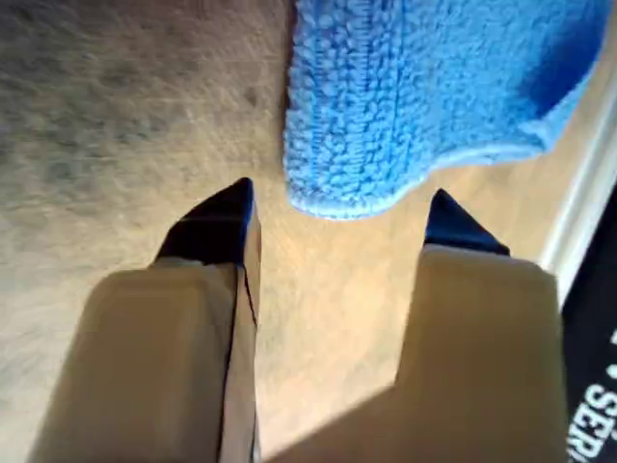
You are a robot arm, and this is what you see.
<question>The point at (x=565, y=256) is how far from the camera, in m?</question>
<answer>0.361</answer>
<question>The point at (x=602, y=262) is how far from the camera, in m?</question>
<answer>0.401</answer>
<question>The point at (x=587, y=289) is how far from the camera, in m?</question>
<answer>0.412</answer>
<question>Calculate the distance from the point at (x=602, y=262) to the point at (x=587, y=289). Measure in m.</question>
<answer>0.026</answer>
